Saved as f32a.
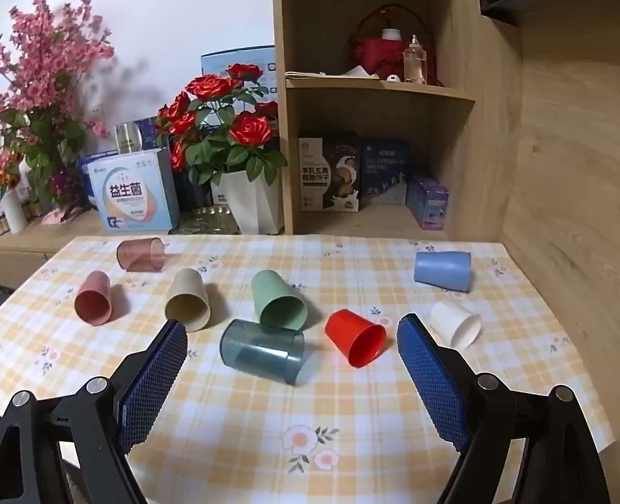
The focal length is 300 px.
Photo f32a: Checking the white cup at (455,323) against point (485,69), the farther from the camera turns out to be point (485,69).
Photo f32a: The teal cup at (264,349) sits 13.2 in from the camera.
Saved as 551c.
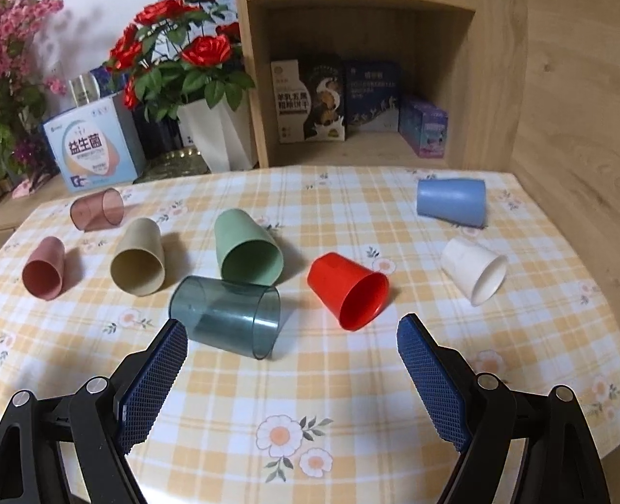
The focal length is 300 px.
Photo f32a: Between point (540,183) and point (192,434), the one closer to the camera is point (192,434).
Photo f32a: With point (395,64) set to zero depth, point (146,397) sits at -22.3 in.
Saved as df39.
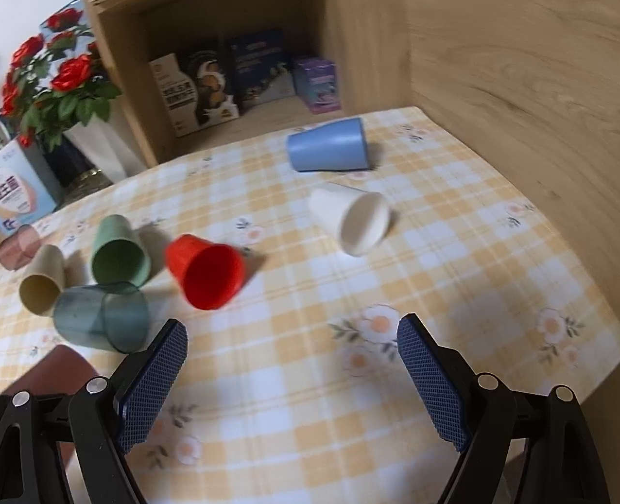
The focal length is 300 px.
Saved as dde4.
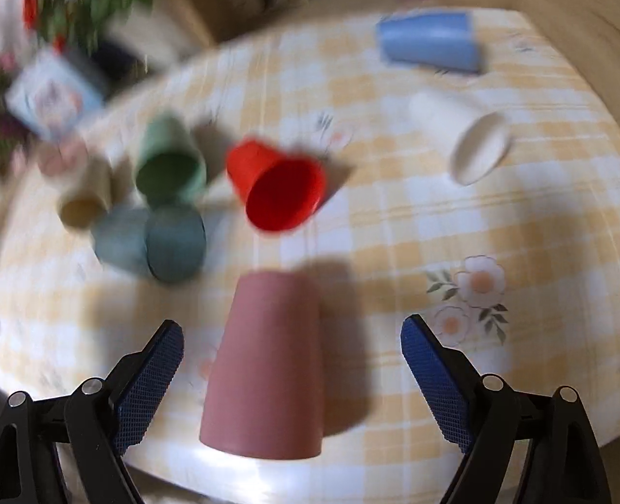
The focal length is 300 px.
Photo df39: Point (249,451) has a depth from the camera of 7.2 in.
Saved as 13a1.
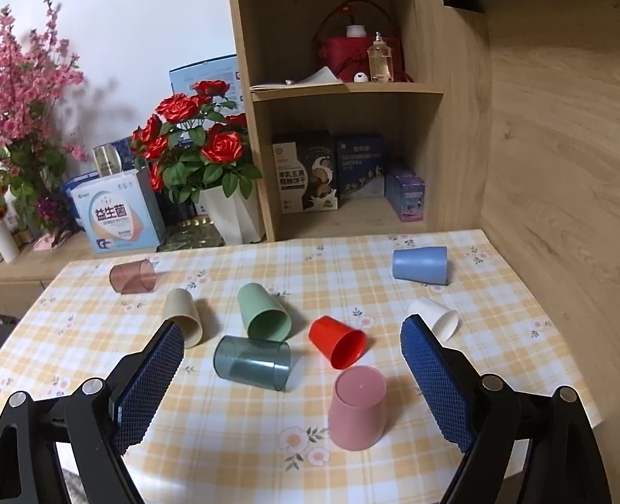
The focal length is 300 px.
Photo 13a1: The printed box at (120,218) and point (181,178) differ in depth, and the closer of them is point (181,178).
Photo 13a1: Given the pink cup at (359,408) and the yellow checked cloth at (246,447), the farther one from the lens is the yellow checked cloth.
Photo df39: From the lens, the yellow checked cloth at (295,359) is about 9.2 in away.
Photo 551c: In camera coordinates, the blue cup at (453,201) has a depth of 15.6 in.
